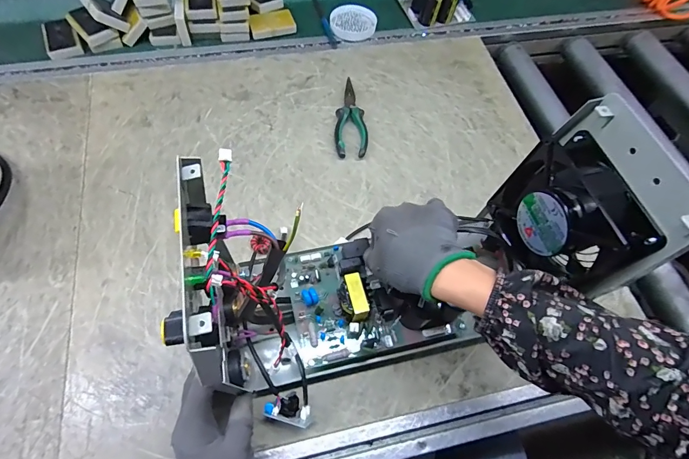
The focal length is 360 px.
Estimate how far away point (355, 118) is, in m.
0.57
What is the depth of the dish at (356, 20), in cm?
70.0
